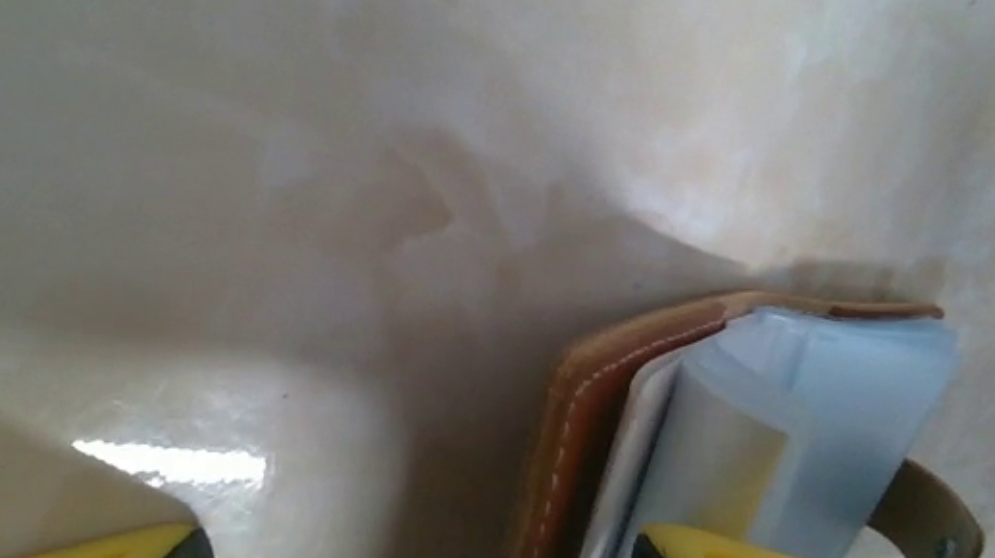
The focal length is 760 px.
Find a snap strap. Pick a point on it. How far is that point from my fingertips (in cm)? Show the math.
Where the fingertips would meet: pixel (415, 557), depth ≈ 9.4 cm
Snap strap: pixel (934, 532), depth ≈ 16.8 cm
Forward = object depth - fingertip depth = 16.8 - 9.4 = 7.4 cm
Right of the fingertips ≈ 11.7 cm
Down from the fingertips ≈ 2.2 cm
Straight-line distance = √(forward² + right² + down²) = √(7.4² + 11.7² + 2.2²) = 14.0 cm
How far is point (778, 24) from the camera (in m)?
0.12
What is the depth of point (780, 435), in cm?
9.4
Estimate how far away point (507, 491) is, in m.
0.12
